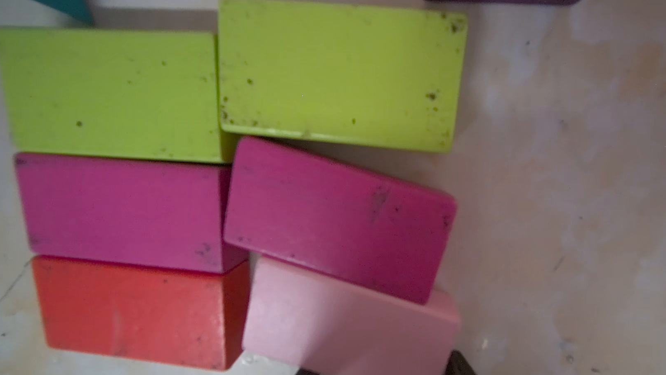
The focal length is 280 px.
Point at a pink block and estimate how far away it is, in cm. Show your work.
Pixel: (350, 329)
Endpoints: (248, 312), (450, 351)
Size in pixels = √((450 − 248)² + (351 − 312)²) = 206 px
Real size ≈ 6.0 cm
Distance from the camera = focal length × real size / size in pixels = 280 × 6.0 / 206 = 8.2 cm
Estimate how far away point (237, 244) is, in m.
0.079
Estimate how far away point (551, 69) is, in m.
0.078
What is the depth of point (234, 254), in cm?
8.6
